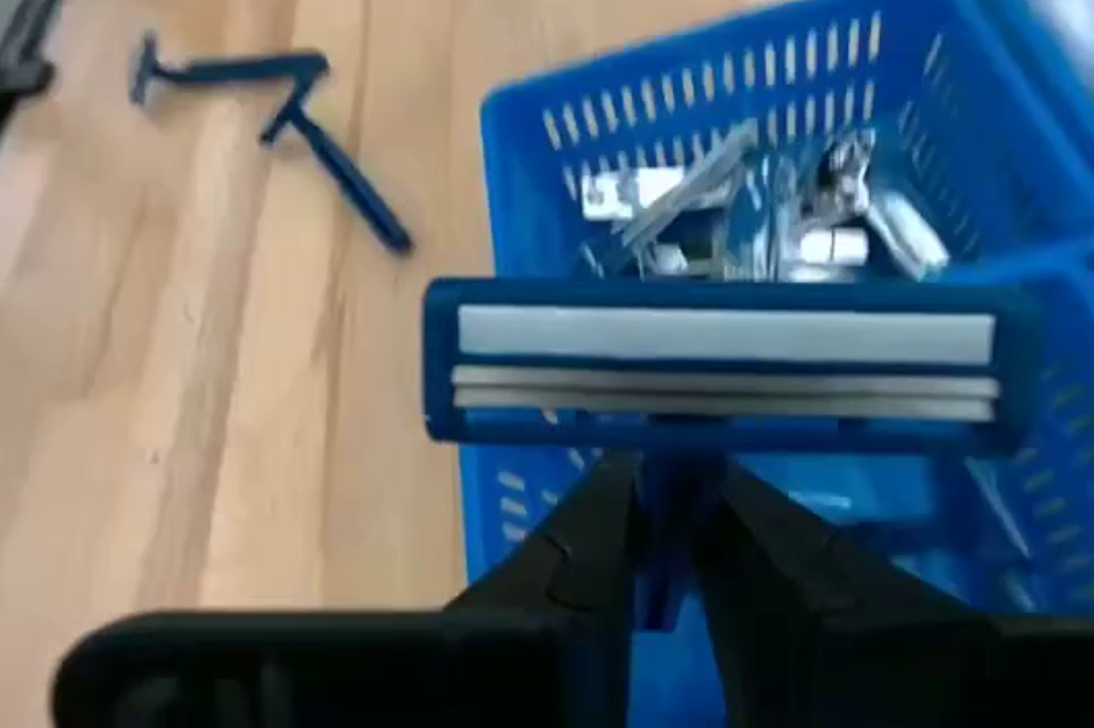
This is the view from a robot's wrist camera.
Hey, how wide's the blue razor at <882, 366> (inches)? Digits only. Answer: 0.6
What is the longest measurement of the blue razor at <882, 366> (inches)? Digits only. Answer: 2.3
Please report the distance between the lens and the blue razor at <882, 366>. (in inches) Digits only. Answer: 2.4
